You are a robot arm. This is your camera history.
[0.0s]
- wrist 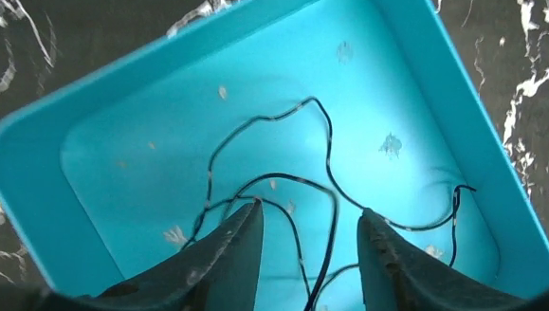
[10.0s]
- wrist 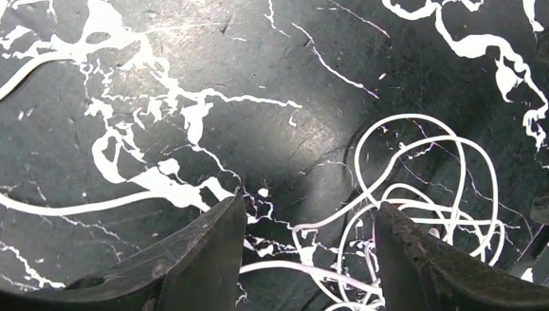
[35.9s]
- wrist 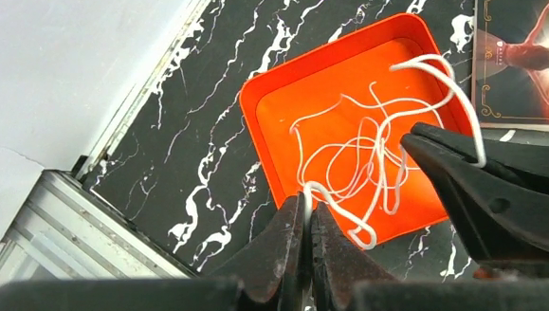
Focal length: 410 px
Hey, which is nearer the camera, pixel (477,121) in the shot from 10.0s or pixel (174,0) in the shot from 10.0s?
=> pixel (174,0) in the shot from 10.0s
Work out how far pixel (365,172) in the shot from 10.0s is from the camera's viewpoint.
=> 20.0 centimetres
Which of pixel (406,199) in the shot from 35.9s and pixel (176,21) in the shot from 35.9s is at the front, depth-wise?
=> pixel (406,199) in the shot from 35.9s
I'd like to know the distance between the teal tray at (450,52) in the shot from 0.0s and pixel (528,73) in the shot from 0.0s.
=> 9.2 centimetres
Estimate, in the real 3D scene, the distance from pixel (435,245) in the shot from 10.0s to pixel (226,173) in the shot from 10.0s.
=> 11.1 centimetres
